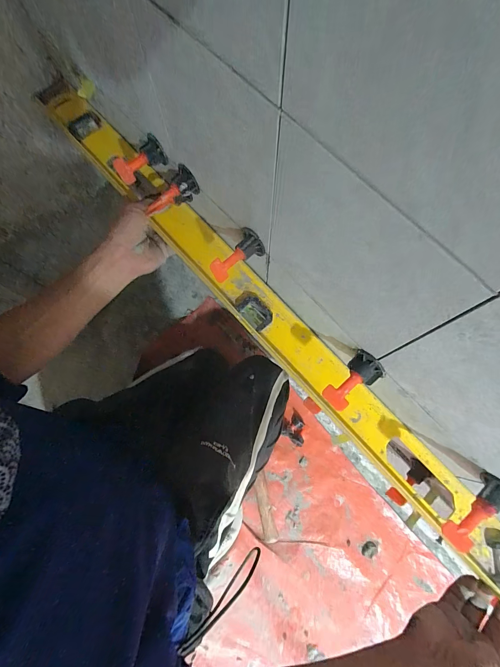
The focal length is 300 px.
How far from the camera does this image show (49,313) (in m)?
0.376

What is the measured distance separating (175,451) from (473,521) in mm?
401

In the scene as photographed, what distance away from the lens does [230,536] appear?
2.171 ft

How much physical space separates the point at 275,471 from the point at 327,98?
2.429ft

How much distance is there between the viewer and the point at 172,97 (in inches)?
10.57

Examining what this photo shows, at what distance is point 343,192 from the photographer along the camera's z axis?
17.5 centimetres

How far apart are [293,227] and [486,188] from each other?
0.145m

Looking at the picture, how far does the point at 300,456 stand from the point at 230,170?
67.4 cm

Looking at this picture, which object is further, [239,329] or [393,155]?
[239,329]

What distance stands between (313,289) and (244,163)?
0.394 ft

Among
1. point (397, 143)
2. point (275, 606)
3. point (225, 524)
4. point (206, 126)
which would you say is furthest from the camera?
point (275, 606)

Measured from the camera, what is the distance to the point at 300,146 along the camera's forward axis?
0.179m

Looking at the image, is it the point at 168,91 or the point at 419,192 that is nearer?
the point at 419,192

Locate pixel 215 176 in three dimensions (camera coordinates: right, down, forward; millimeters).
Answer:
(-33, -149, 298)

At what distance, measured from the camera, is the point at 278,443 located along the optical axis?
769mm

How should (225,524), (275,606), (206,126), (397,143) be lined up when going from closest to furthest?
(397,143) < (206,126) < (225,524) < (275,606)

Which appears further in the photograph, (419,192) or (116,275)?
(116,275)

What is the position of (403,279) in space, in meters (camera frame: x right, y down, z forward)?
(0.093, -0.032, 0.183)

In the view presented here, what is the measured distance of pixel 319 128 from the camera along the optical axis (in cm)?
16.2

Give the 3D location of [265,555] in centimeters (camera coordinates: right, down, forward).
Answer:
(3.7, 51.5, 67.1)

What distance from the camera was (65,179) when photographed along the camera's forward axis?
0.591 metres

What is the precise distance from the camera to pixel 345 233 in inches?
7.80

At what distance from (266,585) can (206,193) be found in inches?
31.02
